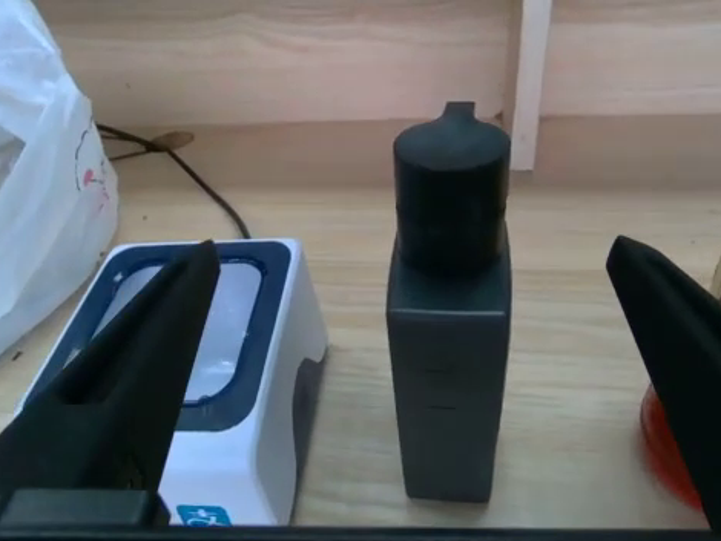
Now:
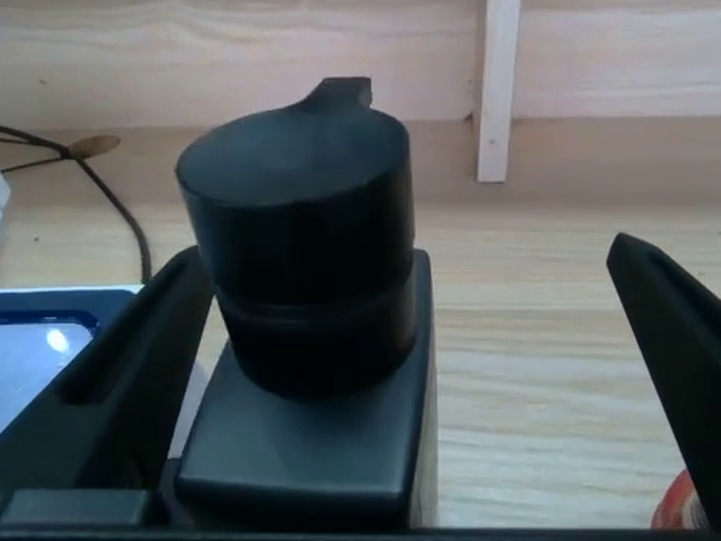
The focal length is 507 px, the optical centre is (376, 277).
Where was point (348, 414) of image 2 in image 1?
[473, 282]
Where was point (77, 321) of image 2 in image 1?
[245, 262]
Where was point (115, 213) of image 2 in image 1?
[206, 196]
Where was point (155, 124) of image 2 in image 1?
[224, 122]
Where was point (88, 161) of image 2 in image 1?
[177, 153]
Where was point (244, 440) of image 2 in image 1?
[418, 296]
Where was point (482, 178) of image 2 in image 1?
[514, 167]
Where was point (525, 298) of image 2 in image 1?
[551, 260]
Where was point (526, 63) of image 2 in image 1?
[550, 69]
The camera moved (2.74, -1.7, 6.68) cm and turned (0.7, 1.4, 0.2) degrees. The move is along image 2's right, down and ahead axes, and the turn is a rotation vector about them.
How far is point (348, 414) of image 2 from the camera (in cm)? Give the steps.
Match in image 1: (473, 282)
Lens distortion: small
Corrected for the turn = (473, 282) rotated by (-0.7, -1.4, -0.2) degrees = (460, 288)
Shift in y = 288 - 414 = -126 px
Pixels from centre = 288 - 277 = 11 px
Depth = (focal length * move down - pixels from centre * move ahead) / shift = (507 * (-1.7) - 11 * 6.68) / (-126) = (-861.9 - 73.48) / (-126) = -935.38 / (-126) = 7.4 cm
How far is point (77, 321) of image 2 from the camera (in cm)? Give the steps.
Match in image 1: (245, 262)
Lens distortion: small
Corrected for the turn = (245, 262) rotated by (-0.7, -1.4, -0.2) degrees = (232, 269)
Shift in x = 232 - 77 = 155 px
Pixels from centre = 232 - 376 = -144 px
Depth = (focal length * move right - pixels from centre * move ahead) / shift = (507 * 2.74 - (-144) * 6.68) / 155 = (1389.18 - (-961.92)) / 155 = 2351.1 / 155 = 15.2 cm
